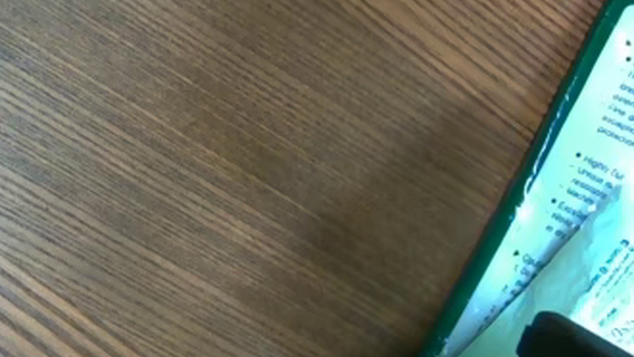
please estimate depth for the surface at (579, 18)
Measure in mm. 199 mm
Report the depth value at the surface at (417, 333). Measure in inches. 8.1 in
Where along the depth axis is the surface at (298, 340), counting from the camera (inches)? 7.8 in
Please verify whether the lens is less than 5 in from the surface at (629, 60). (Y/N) N
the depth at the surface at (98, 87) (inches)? 6.8 in
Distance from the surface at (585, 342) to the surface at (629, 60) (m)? 0.133 m
